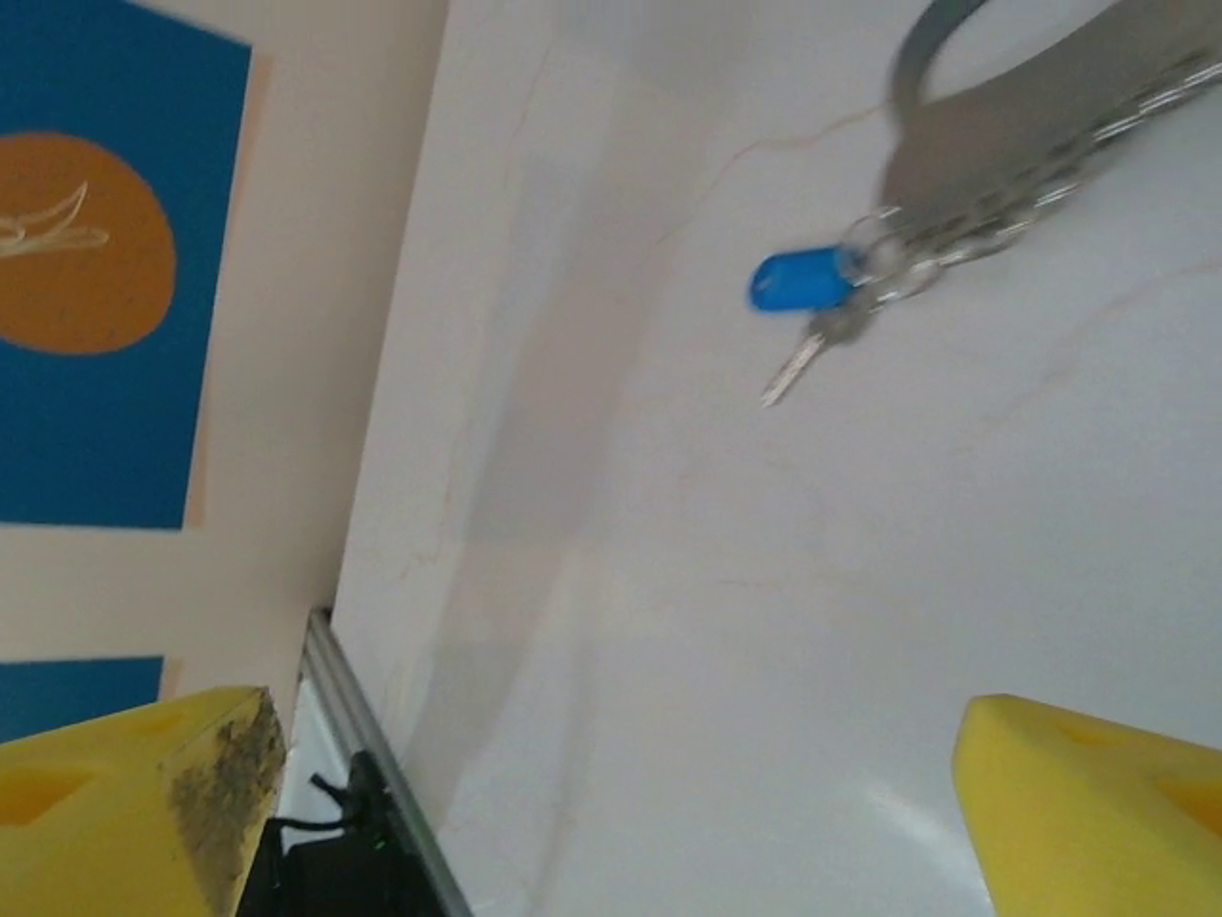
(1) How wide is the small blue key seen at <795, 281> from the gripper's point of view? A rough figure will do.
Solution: 2 cm
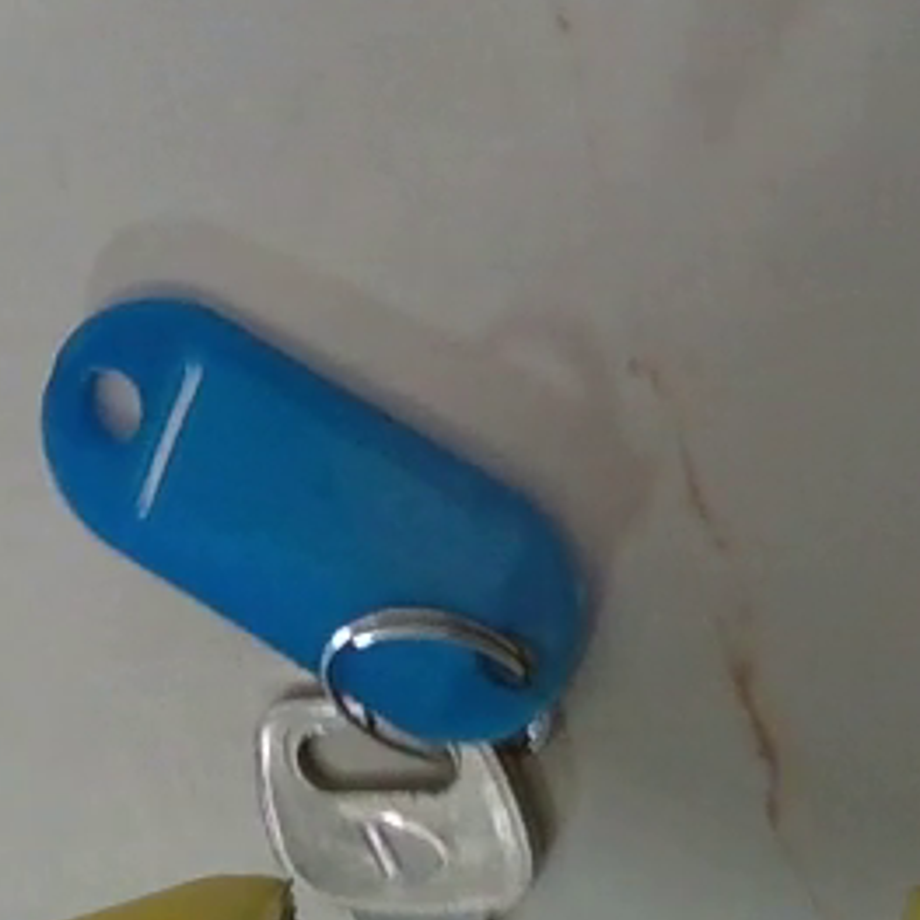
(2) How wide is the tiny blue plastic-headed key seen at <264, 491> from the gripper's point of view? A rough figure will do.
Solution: 2 cm
